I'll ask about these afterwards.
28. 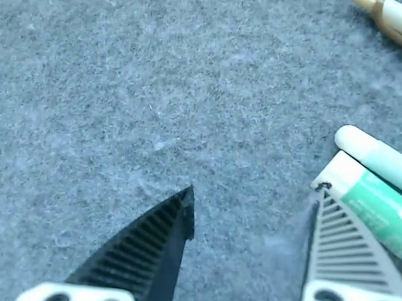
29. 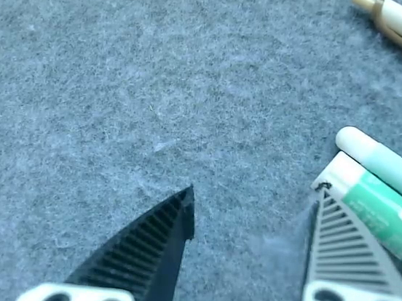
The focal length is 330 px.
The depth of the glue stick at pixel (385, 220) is 11.9 cm.
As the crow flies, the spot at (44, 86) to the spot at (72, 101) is 2.2 cm.
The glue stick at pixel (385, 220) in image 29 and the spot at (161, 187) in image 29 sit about 9.6 cm from each other.
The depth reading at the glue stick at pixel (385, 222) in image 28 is 11.9 cm.
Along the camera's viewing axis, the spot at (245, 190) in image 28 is 15.1 cm out.
